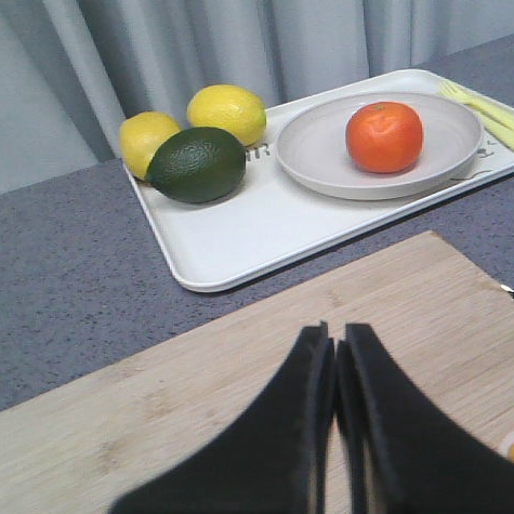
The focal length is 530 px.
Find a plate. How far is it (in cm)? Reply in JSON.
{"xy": [311, 145], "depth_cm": 55.7}
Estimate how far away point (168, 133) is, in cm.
49.5
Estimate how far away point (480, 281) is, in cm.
34.9
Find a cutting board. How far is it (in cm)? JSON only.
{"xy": [70, 448], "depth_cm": 27.9}
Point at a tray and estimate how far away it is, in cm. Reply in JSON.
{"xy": [218, 246], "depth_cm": 43.2}
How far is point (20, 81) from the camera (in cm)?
50.7
